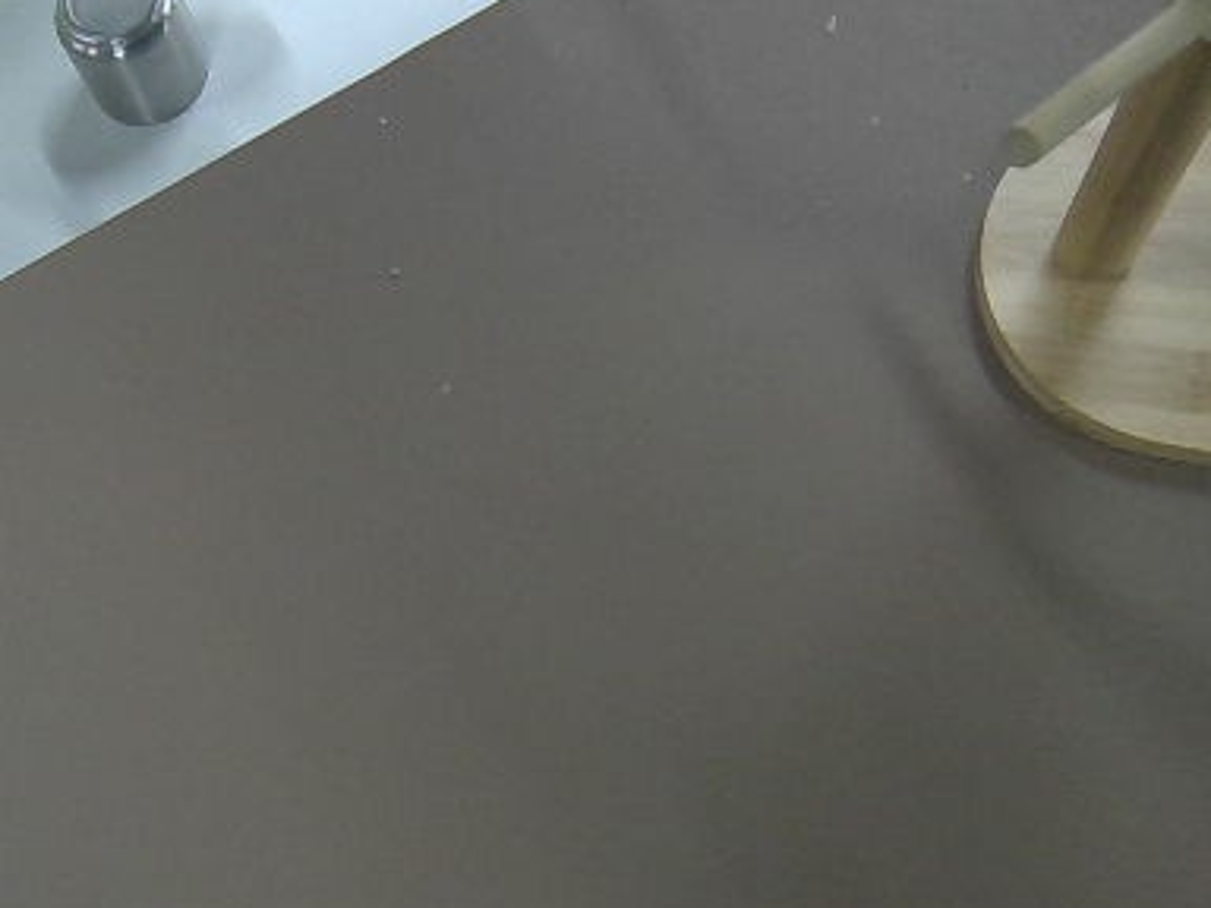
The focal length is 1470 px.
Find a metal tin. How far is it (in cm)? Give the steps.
Pixel: (127, 29)
Edges: (76, 66), (186, 11)
Span in pixels = sqrt((186 - 76)**2 + (66 - 11)**2) = 123 px
Actual span ~ 5.3 cm
Distance from the camera = focal length * actual span / span in pixels = 1470 * 5.3 / 123 = 63.3 cm
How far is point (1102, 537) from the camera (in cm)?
44.9
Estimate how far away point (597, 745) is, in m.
0.46
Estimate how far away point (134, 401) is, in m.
0.52
